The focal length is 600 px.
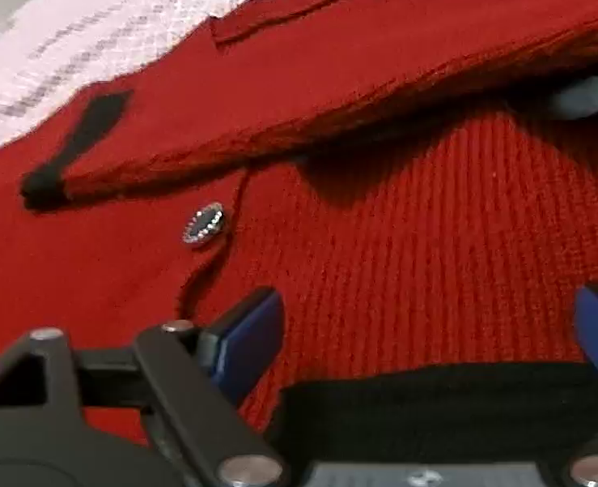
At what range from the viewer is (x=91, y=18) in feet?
2.228

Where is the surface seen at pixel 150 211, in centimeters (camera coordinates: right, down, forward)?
(-7.1, -1.4, 28.4)

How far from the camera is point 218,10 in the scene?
46.0 centimetres

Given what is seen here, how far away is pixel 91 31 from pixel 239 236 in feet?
1.686

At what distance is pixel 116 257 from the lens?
10.72 inches

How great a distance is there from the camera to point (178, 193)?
0.929 feet

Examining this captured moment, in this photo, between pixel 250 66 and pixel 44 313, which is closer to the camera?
pixel 44 313

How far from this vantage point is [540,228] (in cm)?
17.0

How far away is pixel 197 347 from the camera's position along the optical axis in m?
0.107

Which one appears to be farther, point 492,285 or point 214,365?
point 492,285

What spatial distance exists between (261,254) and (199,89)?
0.560ft

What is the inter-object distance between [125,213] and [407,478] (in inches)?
10.14

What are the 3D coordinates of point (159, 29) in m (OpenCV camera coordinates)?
(-0.129, -0.182, 0.504)

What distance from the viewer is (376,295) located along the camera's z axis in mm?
185

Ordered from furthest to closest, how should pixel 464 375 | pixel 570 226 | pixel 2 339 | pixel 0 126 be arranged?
pixel 0 126
pixel 2 339
pixel 570 226
pixel 464 375

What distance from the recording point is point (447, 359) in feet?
0.514

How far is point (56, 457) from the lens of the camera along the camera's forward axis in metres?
0.064

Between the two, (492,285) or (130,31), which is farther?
(130,31)

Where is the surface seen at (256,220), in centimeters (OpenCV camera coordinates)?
(-1.7, -0.9, 23.9)

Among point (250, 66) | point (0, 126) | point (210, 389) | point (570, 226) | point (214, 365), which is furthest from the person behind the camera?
point (0, 126)

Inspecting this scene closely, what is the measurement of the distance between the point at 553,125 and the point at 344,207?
3.16 inches

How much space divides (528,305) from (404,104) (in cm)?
9.4

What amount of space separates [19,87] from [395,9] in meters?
0.445
